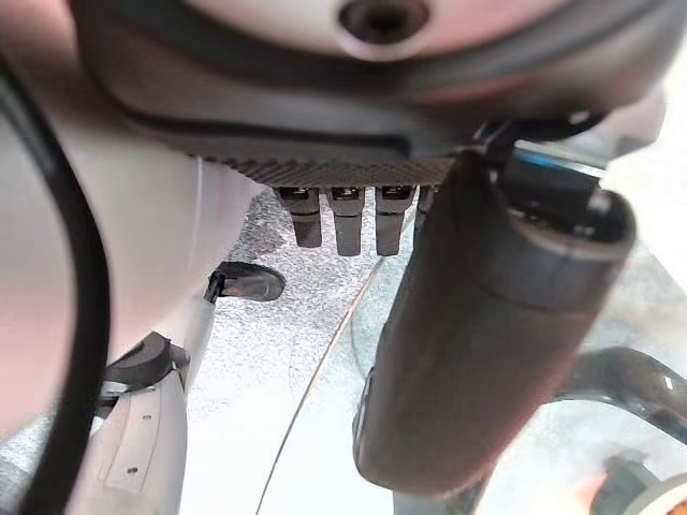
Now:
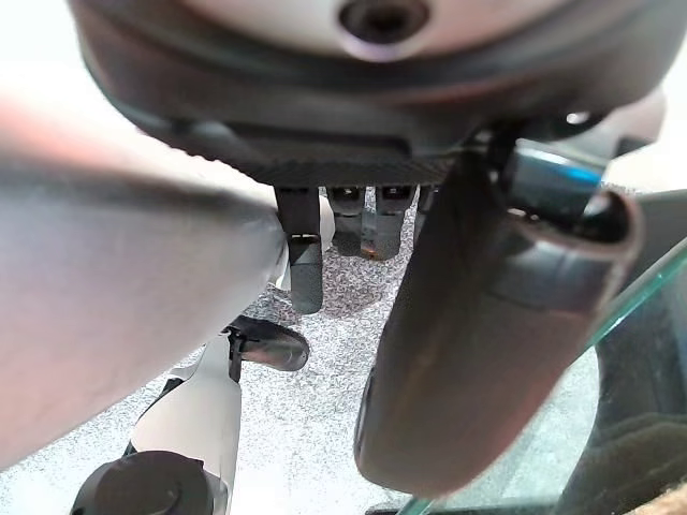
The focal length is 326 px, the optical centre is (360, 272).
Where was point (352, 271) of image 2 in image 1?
hidden
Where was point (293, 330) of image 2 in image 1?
[266, 266]
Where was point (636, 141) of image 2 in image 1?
on the gripper
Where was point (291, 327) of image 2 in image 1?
[264, 264]
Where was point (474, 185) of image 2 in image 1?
on the gripper
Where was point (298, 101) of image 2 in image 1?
on the gripper
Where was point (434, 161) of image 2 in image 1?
on the gripper
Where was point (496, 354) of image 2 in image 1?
on the gripper
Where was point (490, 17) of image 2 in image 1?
on the gripper
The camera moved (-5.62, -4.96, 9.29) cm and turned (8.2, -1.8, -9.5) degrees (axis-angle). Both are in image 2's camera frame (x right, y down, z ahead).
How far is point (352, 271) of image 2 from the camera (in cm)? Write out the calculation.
Match in image 1: hidden, so can't triangulate
Depth ≈ 54.9 cm
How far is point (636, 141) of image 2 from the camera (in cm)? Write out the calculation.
Match in image 1: it moves with the camera, so can't triangulate
Depth ≈ 5.6 cm
